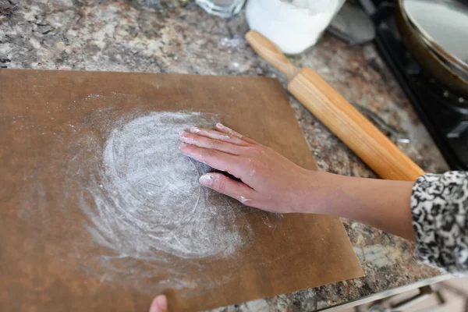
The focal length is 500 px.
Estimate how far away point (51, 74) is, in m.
0.60
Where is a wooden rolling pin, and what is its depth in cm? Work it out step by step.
Pixel: (339, 115)
Edges: (247, 33), (413, 180)
Size in the image = √((413 - 247)² + (180 - 33)²) = 222 px
Physical size ≈ 32.0 cm
Depth = focal length × physical size / size in the image = 500 × 32.0 / 222 = 72.1 cm
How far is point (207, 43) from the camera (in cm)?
76.5
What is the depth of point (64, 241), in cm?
51.0
